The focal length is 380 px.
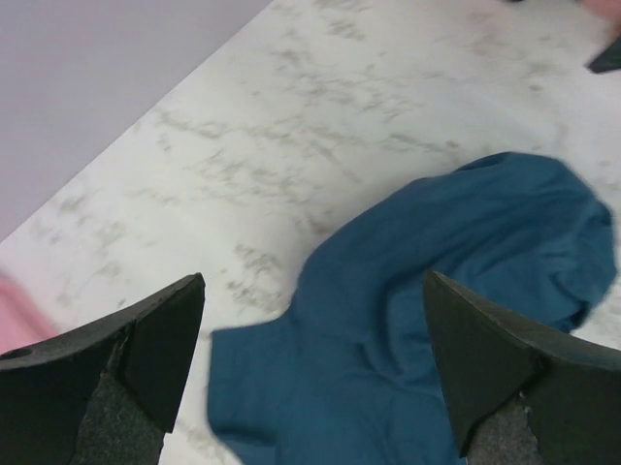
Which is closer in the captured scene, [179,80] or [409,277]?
[409,277]

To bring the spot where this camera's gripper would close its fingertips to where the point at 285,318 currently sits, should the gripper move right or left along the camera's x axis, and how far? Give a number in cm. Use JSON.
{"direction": "left", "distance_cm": 3.2}

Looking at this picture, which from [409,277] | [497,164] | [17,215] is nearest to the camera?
[497,164]

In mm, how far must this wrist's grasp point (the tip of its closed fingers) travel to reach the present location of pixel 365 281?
250

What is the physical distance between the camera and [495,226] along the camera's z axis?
0.352 meters

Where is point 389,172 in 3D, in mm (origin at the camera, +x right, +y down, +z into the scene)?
(87, -72, 450)

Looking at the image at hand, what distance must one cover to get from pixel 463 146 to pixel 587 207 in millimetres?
154

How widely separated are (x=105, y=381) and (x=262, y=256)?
0.359m

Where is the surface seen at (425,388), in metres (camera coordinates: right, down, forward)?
(0.110, 0.155, 0.378)

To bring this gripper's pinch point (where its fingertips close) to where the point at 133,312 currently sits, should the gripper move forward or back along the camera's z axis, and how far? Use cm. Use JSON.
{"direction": "back", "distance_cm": 4.7}

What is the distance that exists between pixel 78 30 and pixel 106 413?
41.2 cm

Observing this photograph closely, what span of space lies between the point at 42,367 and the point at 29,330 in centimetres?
44.9

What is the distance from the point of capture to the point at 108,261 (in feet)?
1.480

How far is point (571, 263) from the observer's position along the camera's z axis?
32.2cm

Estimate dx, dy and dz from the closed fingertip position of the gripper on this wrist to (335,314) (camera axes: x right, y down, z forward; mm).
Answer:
(22, 65, 246)

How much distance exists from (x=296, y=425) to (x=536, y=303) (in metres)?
0.261

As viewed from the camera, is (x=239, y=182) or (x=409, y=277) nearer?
(x=409, y=277)

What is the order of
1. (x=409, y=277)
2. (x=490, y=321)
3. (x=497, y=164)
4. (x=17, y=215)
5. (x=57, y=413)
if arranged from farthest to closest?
1. (x=17, y=215)
2. (x=409, y=277)
3. (x=497, y=164)
4. (x=490, y=321)
5. (x=57, y=413)

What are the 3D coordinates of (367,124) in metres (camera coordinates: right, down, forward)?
(0.063, -0.134, 0.466)

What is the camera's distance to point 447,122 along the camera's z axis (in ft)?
1.504

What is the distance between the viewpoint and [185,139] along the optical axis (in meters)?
0.481

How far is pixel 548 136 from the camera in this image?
1.458 ft

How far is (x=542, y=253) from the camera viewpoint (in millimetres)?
314

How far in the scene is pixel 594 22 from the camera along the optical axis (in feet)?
1.555

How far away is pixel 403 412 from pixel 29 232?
0.489 meters

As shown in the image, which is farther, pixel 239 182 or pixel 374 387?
pixel 239 182

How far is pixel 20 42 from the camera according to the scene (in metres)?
0.336
